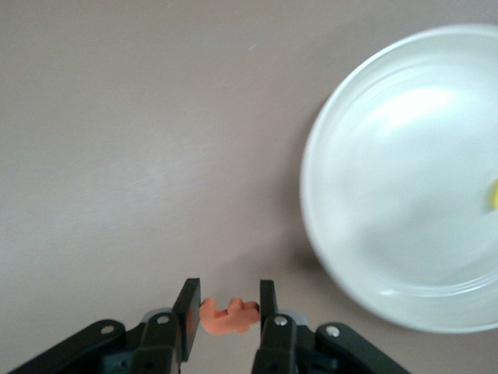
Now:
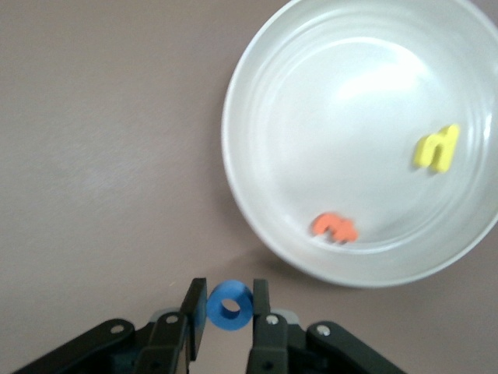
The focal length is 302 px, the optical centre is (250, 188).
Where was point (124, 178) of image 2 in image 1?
[210, 230]
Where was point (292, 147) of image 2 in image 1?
[370, 194]
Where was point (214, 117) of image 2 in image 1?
[291, 168]
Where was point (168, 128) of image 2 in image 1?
[248, 182]
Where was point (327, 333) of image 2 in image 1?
on the gripper
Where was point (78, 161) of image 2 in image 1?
[168, 216]
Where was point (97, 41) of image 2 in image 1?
[180, 106]
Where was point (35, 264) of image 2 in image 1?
[134, 310]
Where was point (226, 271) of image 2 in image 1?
[309, 313]
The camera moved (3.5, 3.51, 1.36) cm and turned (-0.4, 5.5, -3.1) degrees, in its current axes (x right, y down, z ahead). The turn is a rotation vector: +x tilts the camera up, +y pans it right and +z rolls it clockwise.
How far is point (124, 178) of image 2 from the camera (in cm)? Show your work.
In image 1: (210, 230)
Lens distortion: small
Without the rotation = (210, 230) rotated by (0.4, -5.5, 3.1) degrees = (178, 226)
Disparity in x = 178 - 124 = 54 px
Pixels from centre = 178 - 250 = -72 px
Depth = (focal length * move right - pixels from centre * move ahead) / disparity = (302 * 3.5 - (-72) * 1.36) / 54 = (1057 - (-97.92)) / 54 = 1154.92 / 54 = 21.4 cm
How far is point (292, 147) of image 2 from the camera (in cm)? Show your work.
In image 1: (370, 194)
Lens distortion: small
Without the rotation = (370, 194) rotated by (0.4, -5.5, 3.1) degrees = (337, 197)
Disparity in y = 197 - 147 = 50 px
Pixels from centre = 197 - 188 = 9 px
Depth = (focal length * move down - pixels from centre * move ahead) / disparity = (302 * 3.51 - 9 * 1.36) / 50 = (1060.02 - 12.24) / 50 = 1047.78 / 50 = 21.0 cm
